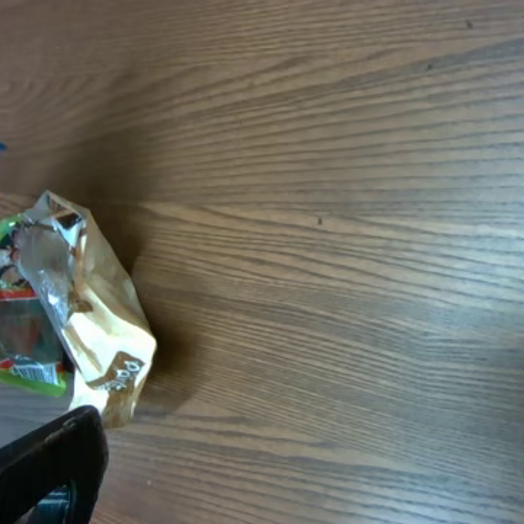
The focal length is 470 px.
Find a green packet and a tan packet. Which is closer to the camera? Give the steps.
Green packet: pixel (0, 329), depth: about 42.9 cm
Tan packet: pixel (70, 268), depth: about 36.8 cm
Compare the depths: 36.8 < 42.9
Answer: tan packet
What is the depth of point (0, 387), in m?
0.504
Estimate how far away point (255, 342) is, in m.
0.372
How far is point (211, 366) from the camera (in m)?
0.389
